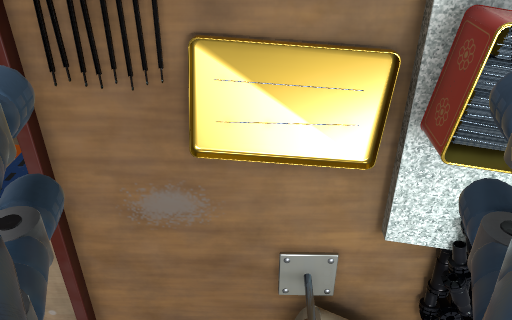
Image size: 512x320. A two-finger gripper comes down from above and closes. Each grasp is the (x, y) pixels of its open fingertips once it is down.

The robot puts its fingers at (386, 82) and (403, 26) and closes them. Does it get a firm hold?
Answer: No

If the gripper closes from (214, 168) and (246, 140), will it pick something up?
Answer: Yes

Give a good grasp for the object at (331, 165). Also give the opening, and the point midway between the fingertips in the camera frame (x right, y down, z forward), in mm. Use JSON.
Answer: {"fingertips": [[280, 168], [283, 147]], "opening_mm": 25, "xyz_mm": [27, -2, 445]}

